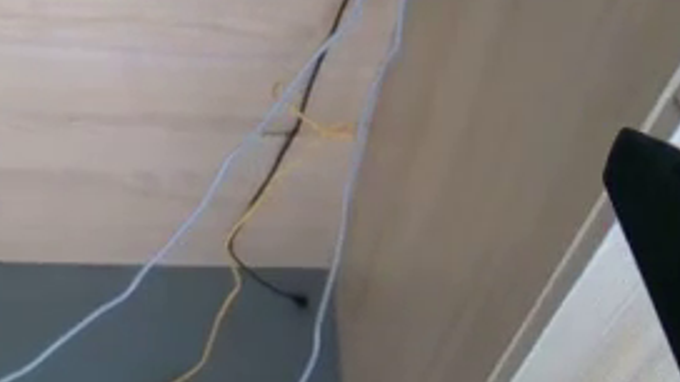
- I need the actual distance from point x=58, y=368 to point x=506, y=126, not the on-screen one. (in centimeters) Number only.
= 85.9
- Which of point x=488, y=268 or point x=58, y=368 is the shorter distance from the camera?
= point x=488, y=268
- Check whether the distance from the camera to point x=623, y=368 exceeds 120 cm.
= Nope
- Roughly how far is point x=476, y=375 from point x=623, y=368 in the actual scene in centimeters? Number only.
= 13.3
